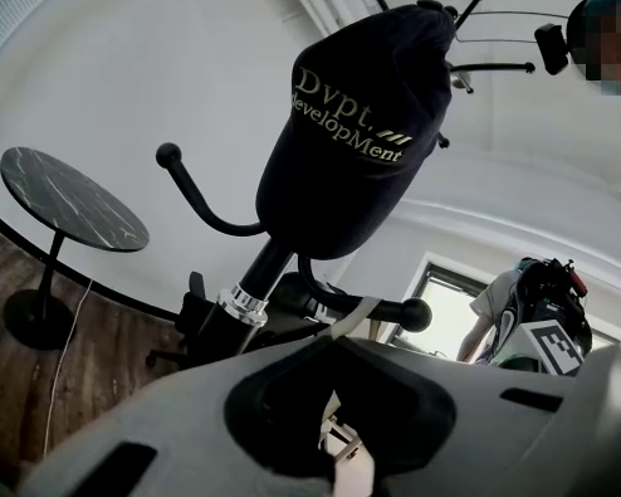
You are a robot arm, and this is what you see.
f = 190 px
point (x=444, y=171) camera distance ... 176.4 cm.
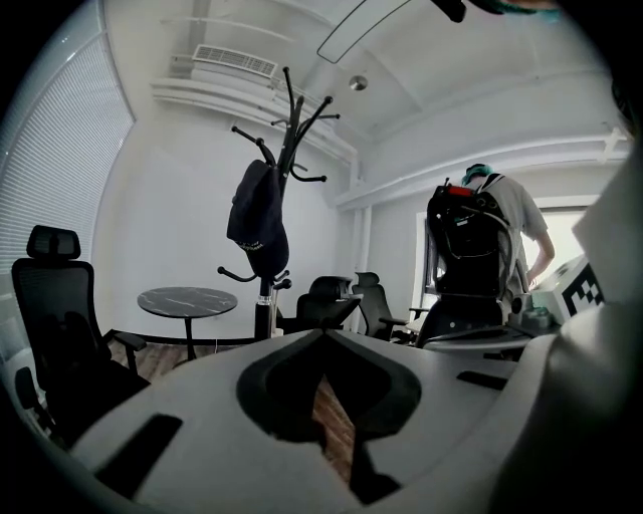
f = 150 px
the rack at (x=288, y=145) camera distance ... 39.2 cm.
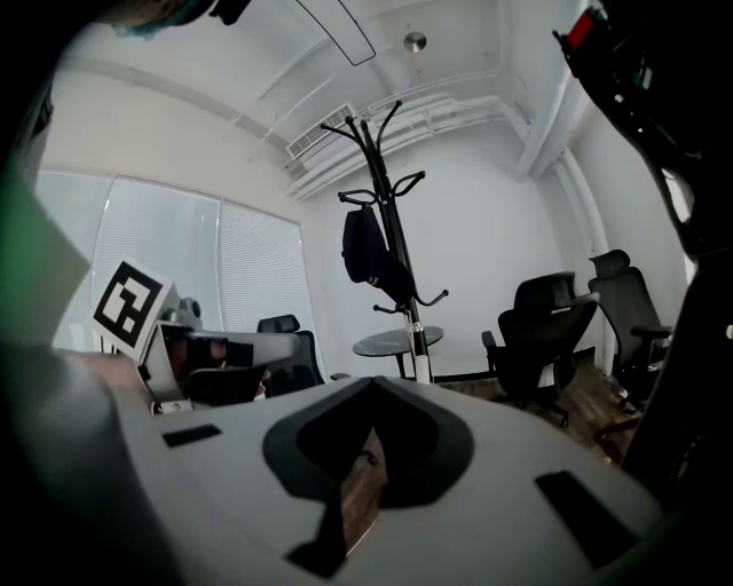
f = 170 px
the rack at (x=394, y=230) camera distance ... 46.8 cm.
